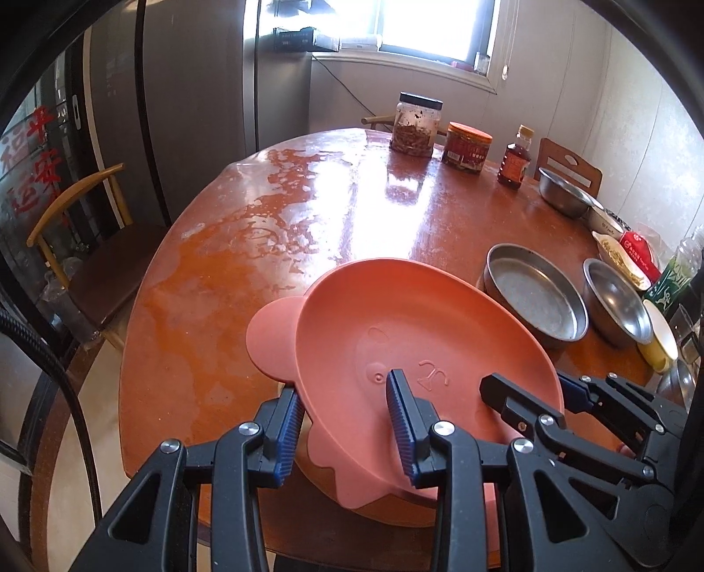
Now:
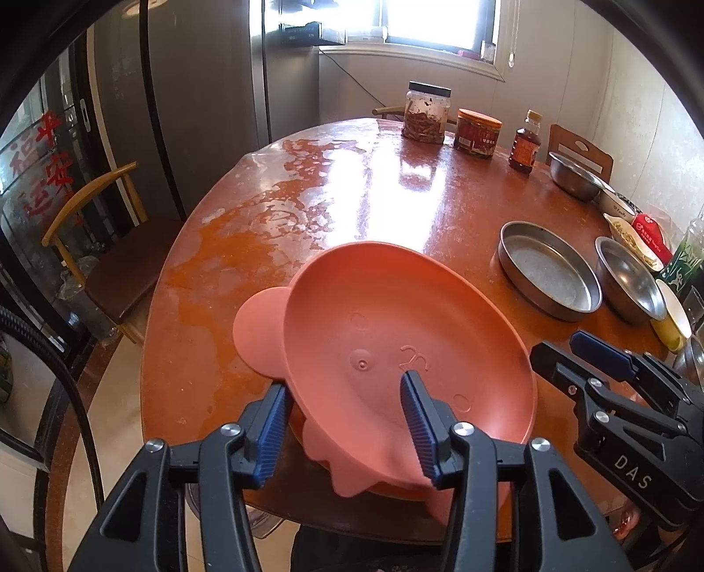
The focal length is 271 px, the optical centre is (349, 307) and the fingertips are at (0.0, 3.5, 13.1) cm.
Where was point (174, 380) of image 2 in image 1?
[151, 407]
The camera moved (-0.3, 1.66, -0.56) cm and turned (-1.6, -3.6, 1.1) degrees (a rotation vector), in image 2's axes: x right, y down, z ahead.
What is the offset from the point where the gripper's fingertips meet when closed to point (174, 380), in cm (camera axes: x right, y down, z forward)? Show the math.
In image 1: (151, 407)
Lens distortion: too large to triangulate
Depth by eye: about 15.1 cm
Right of the camera: about -11.9 cm
Down from the camera: about 5.0 cm
Offset = (right, down, depth) - fingertips = (-11.9, 5.0, 15.1) - (0.0, 3.5, 13.1) = (-11.9, 1.5, 2.0) cm
If I closed now, would that point be between the fingertips? no
